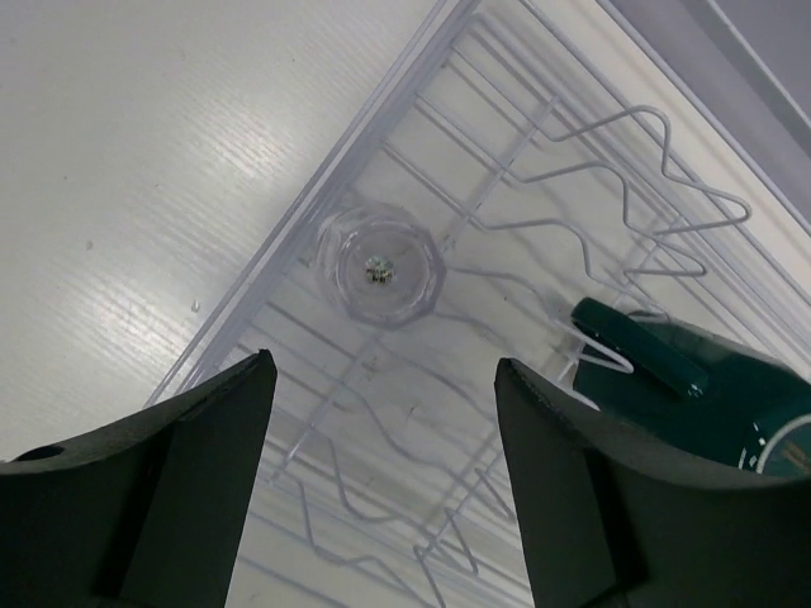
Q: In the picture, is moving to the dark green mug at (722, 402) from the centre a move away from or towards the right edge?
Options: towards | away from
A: towards
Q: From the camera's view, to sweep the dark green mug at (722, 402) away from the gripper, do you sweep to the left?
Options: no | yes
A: no
